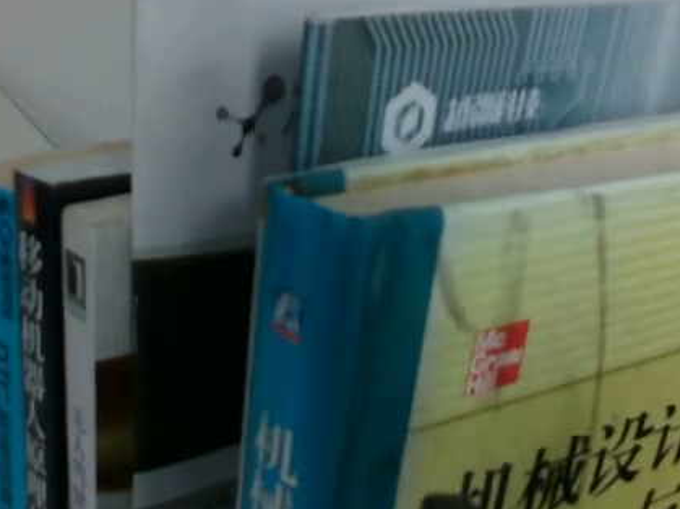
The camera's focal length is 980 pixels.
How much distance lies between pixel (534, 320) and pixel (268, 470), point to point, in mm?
About 52mm

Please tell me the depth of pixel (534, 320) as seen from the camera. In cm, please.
About 16.9cm

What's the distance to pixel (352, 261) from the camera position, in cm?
About 14.4cm

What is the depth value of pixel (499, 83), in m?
About 0.204m

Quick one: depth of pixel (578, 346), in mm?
About 179mm

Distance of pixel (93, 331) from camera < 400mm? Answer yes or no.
Yes

